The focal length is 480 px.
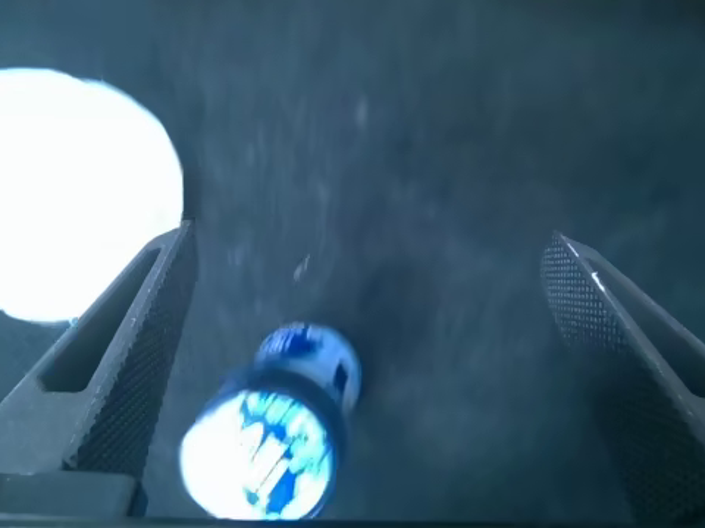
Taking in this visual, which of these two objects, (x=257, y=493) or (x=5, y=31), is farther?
(x=5, y=31)

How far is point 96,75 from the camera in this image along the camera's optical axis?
8.35 inches

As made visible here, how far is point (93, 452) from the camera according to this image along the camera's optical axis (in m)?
0.07

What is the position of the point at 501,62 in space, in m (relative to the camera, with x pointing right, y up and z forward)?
(0.061, 0.082, 0.197)

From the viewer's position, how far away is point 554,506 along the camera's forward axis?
216 mm

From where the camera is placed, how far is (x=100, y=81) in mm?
212

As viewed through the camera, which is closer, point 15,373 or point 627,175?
point 627,175

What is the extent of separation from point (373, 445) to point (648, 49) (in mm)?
202

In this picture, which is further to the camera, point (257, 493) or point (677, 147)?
point (677, 147)

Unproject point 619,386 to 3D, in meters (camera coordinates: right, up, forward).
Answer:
(0.052, -0.024, 0.094)

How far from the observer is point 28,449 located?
65 millimetres

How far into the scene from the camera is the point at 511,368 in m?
0.21

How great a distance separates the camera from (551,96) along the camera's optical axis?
19.7 cm

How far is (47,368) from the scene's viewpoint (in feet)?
0.26

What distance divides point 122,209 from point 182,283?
0.324 ft

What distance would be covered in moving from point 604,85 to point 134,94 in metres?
0.20

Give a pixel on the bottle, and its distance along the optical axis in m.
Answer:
[270,431], 0.141 m

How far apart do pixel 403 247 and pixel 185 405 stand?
0.13m
